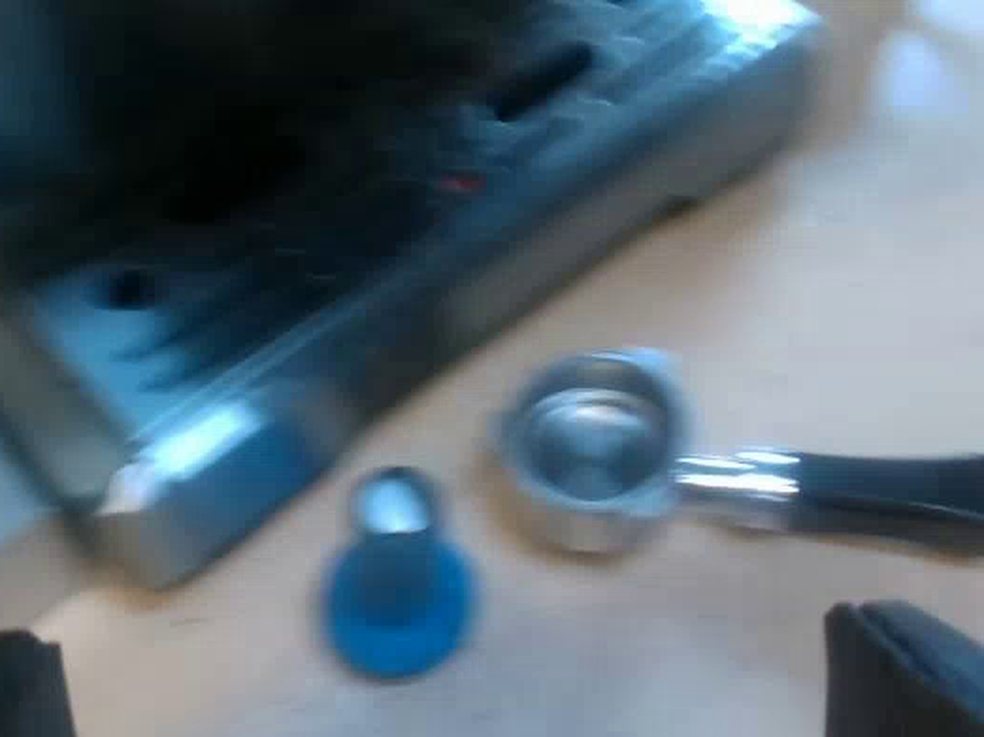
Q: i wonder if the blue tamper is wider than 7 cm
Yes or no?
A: No
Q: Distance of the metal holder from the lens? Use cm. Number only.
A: 38.1
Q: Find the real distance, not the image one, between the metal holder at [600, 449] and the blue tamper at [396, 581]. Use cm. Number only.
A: 10.0
